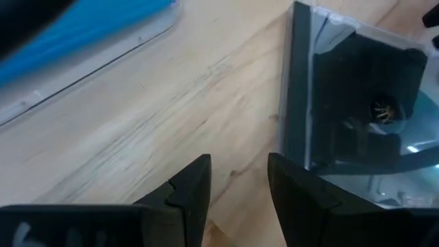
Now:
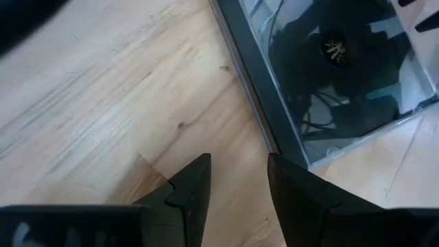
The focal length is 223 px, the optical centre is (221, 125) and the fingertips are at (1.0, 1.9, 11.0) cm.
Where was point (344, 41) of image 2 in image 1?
[395, 106]
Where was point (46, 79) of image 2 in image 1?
[116, 125]
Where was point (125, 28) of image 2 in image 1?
[185, 78]
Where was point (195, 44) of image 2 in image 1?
[247, 93]
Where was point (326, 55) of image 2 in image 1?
[373, 112]
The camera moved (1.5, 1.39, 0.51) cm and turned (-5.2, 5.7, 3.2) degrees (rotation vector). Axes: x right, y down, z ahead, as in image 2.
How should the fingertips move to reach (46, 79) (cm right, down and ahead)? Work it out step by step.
In image 1: (116, 125)
Lens distortion: small
With the camera's turn undone = (116, 125) rotated by (5.2, -5.7, -3.2) degrees = (87, 111)
Shift in x = 87 − 46 = 41 px
Pixels from centre = 87 − 221 = -134 px
Depth = (focal length × move right − pixels from centre × move ahead) / shift = (223 × 1.5 − (-134) × 0.51) / 41 = (334.5 − (-68.34)) / 41 = 402.84 / 41 = 9.8 cm
Right of the camera = (x − centre x) × depth / focal length = (46 − 221) × 9.8 / 223 = -7.7 cm
Down from the camera = (y − centre y) × depth / focal length = (79 − 125) × 9.8 / 223 = -2.0 cm
From the fingertips = (right, down, depth) − fingertips = (-7.7, -2.0, 9.8) − (1.0, 1.9, 11.0) = (-8.7, -3.9, -1.2) cm
Would closing now pinch that exact spot? no
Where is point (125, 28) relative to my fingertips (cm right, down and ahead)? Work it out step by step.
In image 1: (185, 78)
Lens distortion: small
With the camera's turn undone = (185, 78) rotated by (5.2, -5.7, -3.2) degrees = (157, 58)
Shift in x = 157 − 125 = 32 px
Pixels from centre = 157 − 221 = -64 px
Depth = (focal length × move right − pixels from centre × move ahead) / shift = (223 × 1.5 − (-64) × 0.51) / 32 = (334.5 − (-32.64)) / 32 = 367.14 / 32 = 11.5 cm
Right of the camera = (x − centre x) × depth / focal length = (125 − 221) × 11.5 / 223 = -5.0 cm
Down from the camera = (y − centre y) × depth / focal length = (28 − 125) × 11.5 / 223 = -5.0 cm
From the fingertips = (right, down, depth) − fingertips = (-5.0, -5.0, 11.5) − (1.0, 1.9, 11.0) = (-6.0, -6.9, 0.5) cm
Would closing now pinch that exact spot? no
